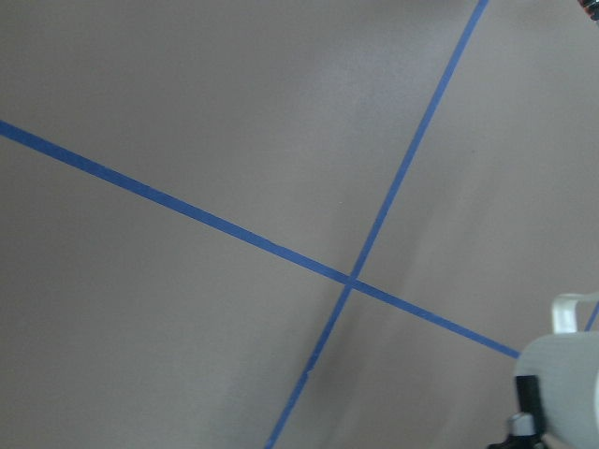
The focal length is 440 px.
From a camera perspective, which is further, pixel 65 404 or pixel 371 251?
pixel 371 251

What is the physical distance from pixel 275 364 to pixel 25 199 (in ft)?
0.867

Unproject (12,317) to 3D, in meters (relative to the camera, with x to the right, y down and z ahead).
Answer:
(-0.225, 0.071, 0.340)

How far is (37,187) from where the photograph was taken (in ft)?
1.088

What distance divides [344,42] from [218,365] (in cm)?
32.5

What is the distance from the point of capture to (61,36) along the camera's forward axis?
32.0 cm

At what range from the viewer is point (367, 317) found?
1.533 ft

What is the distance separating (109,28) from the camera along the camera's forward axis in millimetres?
331

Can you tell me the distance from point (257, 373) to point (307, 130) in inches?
9.48

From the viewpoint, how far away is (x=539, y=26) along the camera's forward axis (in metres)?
0.487

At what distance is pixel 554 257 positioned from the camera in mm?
562

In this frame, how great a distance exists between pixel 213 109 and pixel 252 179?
6.8 cm

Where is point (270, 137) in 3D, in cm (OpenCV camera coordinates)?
(-2.7, -8.1, 39.3)

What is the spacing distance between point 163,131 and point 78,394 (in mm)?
234

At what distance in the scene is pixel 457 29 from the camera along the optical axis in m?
0.447

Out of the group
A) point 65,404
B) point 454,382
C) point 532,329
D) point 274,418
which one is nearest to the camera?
point 65,404

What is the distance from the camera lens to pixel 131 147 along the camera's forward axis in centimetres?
35.1

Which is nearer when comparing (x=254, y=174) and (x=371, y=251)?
(x=254, y=174)

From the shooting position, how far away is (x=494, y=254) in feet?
1.710

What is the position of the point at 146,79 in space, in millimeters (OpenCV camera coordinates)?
(-122, -118, 347)

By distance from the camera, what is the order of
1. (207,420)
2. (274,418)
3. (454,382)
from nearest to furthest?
(207,420)
(274,418)
(454,382)

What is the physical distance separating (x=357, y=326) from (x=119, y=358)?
0.234 meters

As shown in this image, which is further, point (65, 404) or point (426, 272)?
point (426, 272)
